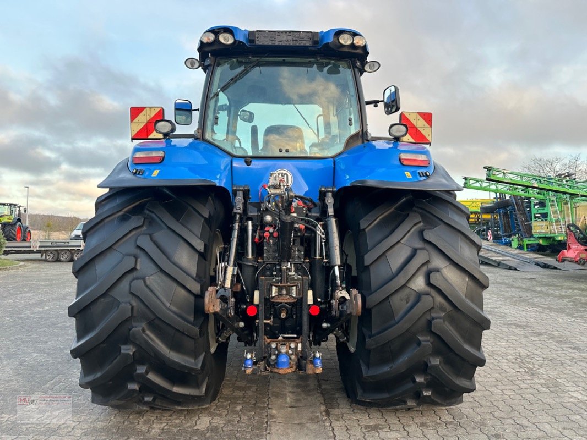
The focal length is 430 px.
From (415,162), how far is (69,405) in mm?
2985

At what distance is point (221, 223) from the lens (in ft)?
9.57

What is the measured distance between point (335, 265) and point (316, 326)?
59 cm

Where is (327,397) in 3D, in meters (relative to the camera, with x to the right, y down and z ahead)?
(0.26, 1.35, 3.23)

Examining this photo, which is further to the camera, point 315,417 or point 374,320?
point 315,417

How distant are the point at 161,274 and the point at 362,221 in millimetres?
1195

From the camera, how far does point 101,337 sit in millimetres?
2318

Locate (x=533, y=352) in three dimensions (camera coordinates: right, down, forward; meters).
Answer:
(2.61, 1.44, 4.62)

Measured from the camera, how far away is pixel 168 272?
2.36 m

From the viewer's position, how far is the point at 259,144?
327cm

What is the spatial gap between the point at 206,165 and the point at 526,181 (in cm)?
1751

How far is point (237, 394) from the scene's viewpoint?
328 cm

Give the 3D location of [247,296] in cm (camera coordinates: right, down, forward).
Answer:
(-30, 49, 273)

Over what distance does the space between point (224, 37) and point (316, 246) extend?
1771 mm

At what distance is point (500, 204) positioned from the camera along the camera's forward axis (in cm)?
2108

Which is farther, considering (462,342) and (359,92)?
(359,92)

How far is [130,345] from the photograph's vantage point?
2307 mm

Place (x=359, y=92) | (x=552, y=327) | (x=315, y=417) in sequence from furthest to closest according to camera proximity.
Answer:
(x=552, y=327) → (x=359, y=92) → (x=315, y=417)

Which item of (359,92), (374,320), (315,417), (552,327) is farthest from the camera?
(552,327)

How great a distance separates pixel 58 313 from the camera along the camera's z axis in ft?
22.7

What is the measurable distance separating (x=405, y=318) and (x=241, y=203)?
3.91ft

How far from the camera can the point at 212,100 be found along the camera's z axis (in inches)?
134

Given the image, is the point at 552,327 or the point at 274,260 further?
the point at 552,327
